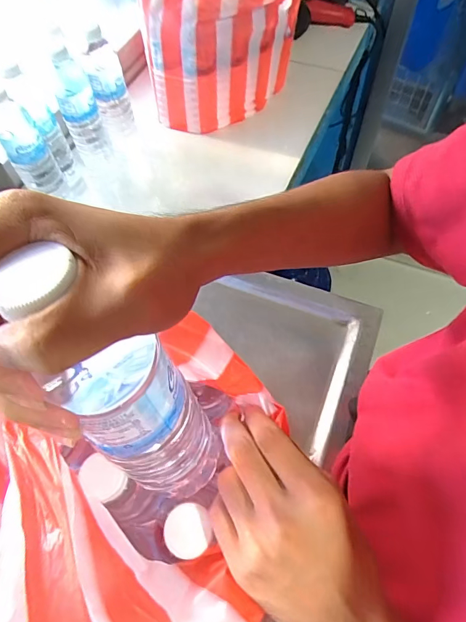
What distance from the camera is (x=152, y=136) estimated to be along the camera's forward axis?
0.779 meters

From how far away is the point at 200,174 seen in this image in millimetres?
717

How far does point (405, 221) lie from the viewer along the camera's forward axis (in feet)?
1.025

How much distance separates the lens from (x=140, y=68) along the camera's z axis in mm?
822

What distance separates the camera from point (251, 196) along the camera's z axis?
727mm

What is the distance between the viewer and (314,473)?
220mm

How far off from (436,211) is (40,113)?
588 millimetres

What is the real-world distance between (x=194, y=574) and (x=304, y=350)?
1.058 feet

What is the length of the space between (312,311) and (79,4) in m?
0.777

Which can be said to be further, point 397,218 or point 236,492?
point 397,218

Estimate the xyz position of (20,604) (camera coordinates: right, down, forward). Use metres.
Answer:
(-0.101, 0.138, 0.191)

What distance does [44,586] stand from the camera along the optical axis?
7.91 inches

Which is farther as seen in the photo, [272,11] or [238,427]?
[272,11]

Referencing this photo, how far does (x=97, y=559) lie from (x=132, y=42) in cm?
90.6

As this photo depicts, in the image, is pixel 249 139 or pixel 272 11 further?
pixel 249 139

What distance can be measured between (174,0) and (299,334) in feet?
1.831

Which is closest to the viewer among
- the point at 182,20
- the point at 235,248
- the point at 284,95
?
the point at 235,248

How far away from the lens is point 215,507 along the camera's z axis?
0.795ft

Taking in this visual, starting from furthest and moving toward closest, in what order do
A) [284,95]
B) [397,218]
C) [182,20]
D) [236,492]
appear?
1. [284,95]
2. [182,20]
3. [397,218]
4. [236,492]

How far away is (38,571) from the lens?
0.205 metres

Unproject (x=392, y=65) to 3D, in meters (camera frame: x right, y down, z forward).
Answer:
(0.442, -0.682, 1.120)

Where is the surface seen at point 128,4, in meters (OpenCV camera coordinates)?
(-0.215, -0.631, 0.832)

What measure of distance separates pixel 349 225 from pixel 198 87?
1.808 ft
